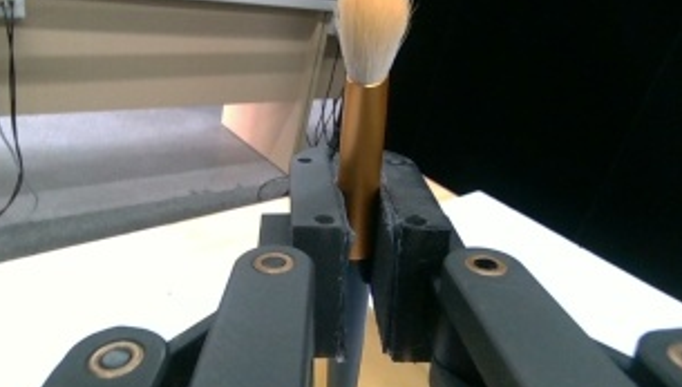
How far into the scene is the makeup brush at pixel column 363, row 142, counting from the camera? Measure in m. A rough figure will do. 0.09
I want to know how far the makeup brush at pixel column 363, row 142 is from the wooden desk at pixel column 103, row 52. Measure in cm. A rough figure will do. 149
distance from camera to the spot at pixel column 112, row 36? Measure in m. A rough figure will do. 1.35
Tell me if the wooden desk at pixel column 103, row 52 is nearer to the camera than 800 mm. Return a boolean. false
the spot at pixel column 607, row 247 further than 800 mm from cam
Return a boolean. true
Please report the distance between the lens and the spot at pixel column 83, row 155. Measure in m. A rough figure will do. 1.83
